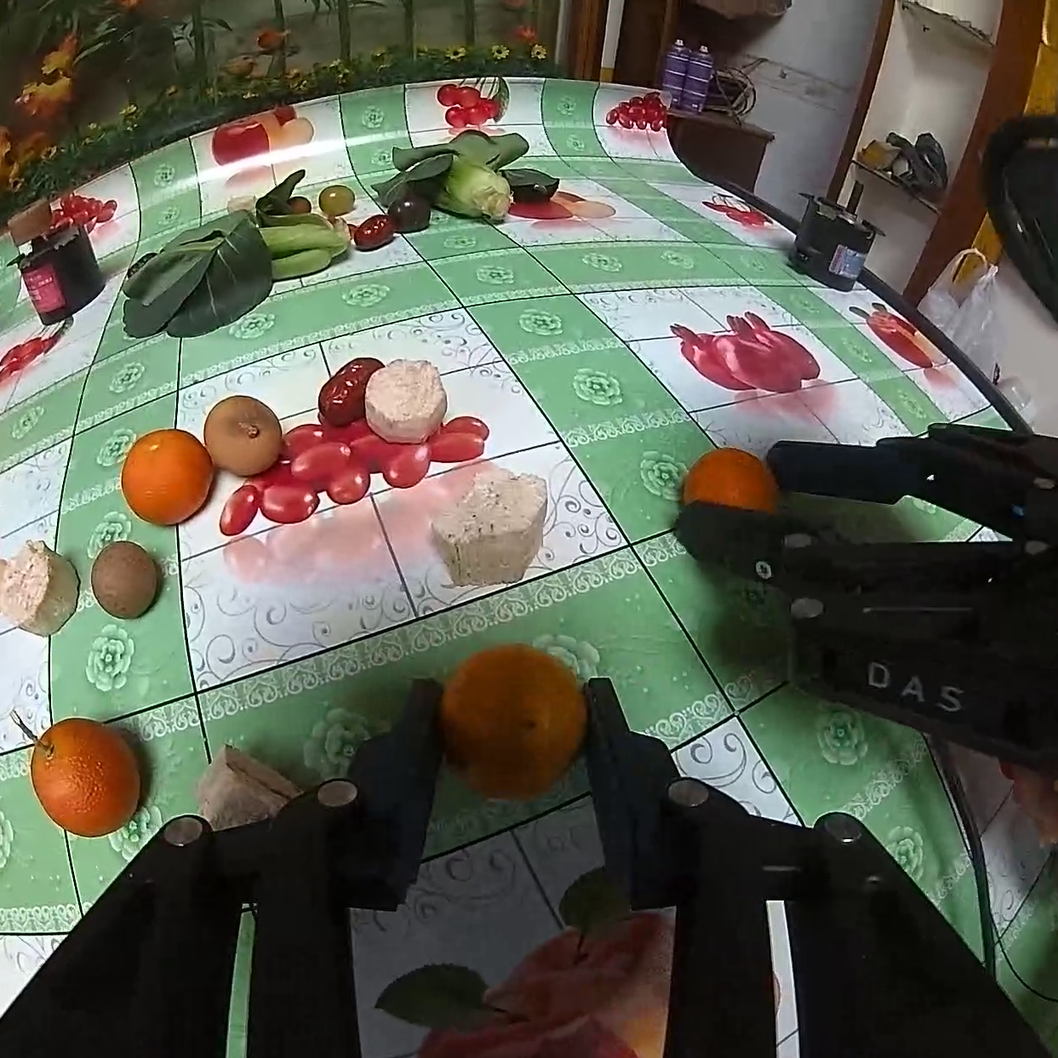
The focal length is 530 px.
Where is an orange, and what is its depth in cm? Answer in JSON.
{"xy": [515, 716], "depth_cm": 9.8}
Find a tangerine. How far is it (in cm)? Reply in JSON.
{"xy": [732, 477], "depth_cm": 14.7}
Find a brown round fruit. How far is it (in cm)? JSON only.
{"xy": [240, 428], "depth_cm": 14.5}
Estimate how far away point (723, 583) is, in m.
0.154
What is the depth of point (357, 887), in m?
0.065
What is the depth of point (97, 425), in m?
0.175
